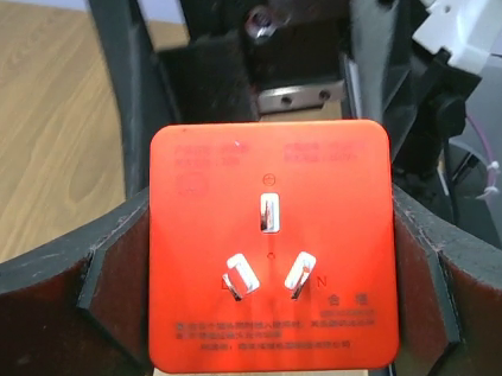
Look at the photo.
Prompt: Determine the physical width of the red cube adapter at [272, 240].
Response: 5.9 cm.

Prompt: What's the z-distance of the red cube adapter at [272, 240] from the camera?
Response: 11.3 cm.

